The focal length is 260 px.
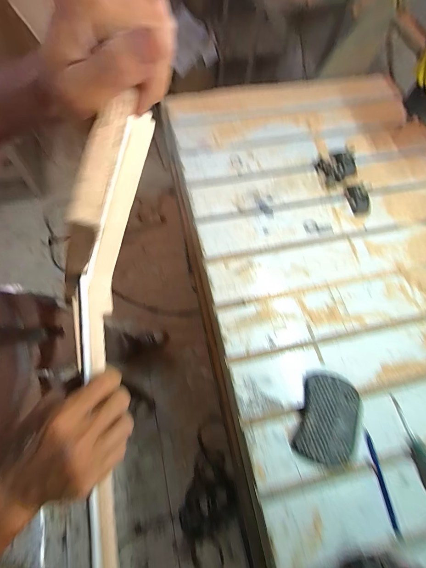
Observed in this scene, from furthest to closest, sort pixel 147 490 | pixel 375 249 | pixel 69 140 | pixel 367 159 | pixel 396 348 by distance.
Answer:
pixel 69 140
pixel 147 490
pixel 367 159
pixel 375 249
pixel 396 348

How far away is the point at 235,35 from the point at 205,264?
1.76 meters

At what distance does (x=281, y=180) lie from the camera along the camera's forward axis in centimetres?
63.4

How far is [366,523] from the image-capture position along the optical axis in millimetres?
396

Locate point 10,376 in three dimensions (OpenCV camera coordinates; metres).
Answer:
(-0.329, 0.150, 0.425)

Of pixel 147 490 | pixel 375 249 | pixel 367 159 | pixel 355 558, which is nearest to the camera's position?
pixel 355 558

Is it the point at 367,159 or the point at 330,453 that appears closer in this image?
the point at 330,453

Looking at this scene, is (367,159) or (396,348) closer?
(396,348)

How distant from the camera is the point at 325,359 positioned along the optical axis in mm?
481

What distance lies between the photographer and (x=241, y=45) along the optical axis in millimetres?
1562

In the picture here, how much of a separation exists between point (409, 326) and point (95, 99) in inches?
24.12

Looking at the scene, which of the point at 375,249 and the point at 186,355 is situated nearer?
the point at 375,249

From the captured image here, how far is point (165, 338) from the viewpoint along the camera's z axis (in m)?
1.30

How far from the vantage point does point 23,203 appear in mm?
1463

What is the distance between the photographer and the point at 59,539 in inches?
39.50

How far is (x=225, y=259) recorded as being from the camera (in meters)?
0.55

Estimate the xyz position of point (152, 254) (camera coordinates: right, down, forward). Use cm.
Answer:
(-33.8, -16.6, 146.8)

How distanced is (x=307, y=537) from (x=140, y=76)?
581 mm

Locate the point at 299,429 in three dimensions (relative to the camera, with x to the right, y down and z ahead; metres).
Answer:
(0.145, 0.243, 0.437)

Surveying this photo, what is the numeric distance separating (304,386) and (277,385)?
0.05 m

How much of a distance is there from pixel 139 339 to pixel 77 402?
110.0 centimetres

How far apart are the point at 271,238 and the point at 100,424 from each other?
466 mm

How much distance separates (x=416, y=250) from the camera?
0.57m
